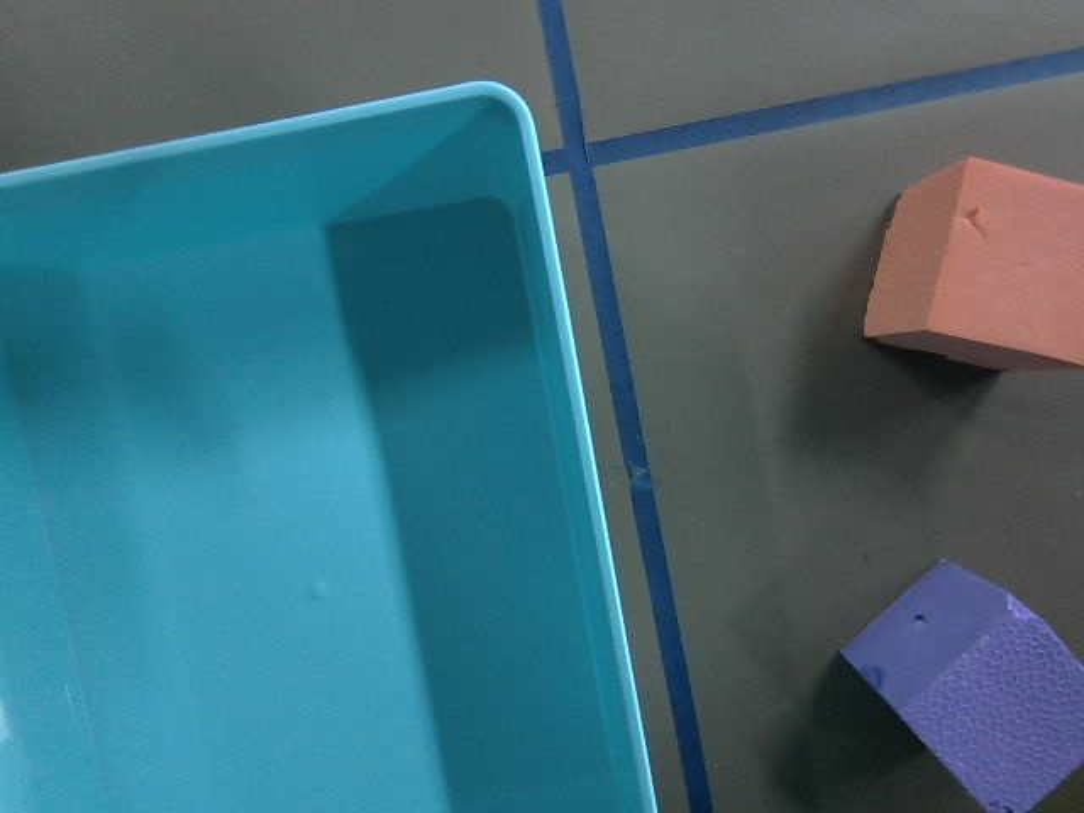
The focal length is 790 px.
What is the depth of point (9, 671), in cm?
31.4
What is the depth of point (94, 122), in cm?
32.6
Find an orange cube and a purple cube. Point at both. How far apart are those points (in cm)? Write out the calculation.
Orange cube: pixel (979, 270), depth ≈ 27.2 cm
Purple cube: pixel (973, 669), depth ≈ 28.2 cm
Difference across the image ≈ 14.2 cm
Depth difference = 28.2 − 27.2 = 1.0 cm
Total distance = √(difference across the image² + depth difference²) = √(14.2² + 1.0²) = 14.2 cm
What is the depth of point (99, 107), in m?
0.33
